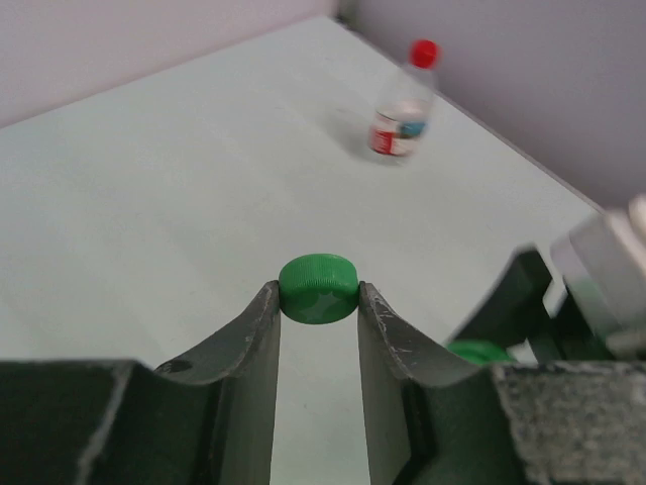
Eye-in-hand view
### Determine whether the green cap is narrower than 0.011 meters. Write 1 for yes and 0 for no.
0

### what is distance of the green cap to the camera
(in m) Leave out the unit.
0.133

